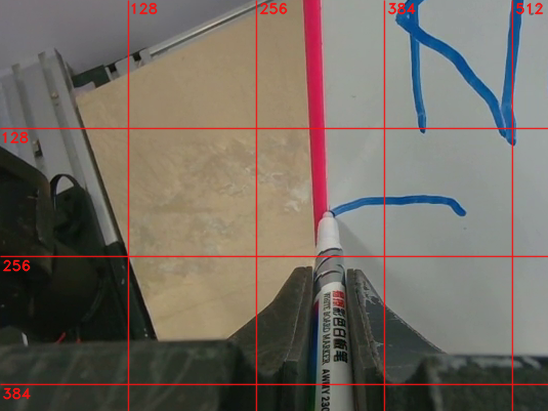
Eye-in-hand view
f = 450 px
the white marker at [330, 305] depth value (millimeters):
106
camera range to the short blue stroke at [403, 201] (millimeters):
164
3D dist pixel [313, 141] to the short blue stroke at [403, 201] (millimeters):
40
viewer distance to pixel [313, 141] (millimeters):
163
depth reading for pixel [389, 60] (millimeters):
139
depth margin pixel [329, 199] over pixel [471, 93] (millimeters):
38
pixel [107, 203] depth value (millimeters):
412
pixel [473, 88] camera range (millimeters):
135
